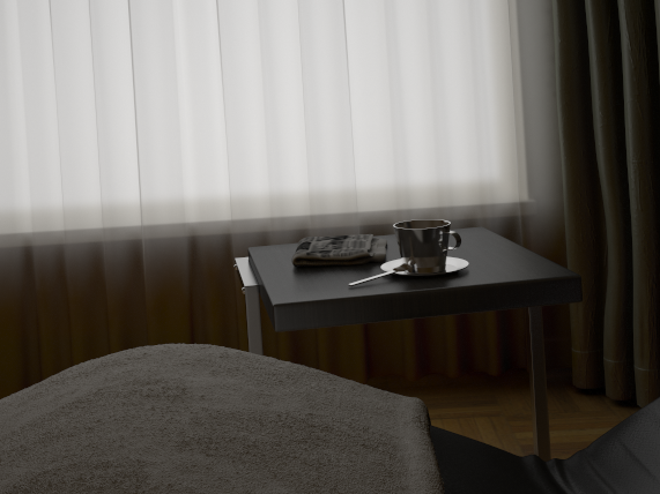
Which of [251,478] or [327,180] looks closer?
[251,478]

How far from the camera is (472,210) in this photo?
2.72m

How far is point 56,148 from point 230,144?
47cm

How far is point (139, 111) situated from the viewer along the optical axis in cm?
262

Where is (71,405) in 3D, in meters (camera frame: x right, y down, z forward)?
(-0.30, 0.18, 1.23)

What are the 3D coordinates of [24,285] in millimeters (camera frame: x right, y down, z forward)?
(-819, 103, 2762)

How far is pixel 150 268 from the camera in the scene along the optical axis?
8.85ft

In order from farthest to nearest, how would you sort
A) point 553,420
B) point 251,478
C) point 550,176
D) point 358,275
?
point 550,176, point 553,420, point 358,275, point 251,478

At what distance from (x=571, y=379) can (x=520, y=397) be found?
0.20m

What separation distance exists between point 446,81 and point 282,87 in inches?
16.9

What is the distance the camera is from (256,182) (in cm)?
270

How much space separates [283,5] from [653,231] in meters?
1.07

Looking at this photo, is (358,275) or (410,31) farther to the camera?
(410,31)

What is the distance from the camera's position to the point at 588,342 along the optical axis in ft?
8.72

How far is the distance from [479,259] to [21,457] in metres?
0.98

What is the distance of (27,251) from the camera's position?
2751mm

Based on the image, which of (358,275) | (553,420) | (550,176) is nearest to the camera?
(358,275)

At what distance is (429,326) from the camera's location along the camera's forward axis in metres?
2.78

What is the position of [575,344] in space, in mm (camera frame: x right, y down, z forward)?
(618, 240, 2673)

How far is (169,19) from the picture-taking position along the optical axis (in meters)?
2.60

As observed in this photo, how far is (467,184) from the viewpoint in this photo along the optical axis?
2711 millimetres

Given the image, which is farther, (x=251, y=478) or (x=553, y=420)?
(x=553, y=420)

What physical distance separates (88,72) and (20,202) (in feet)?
1.31
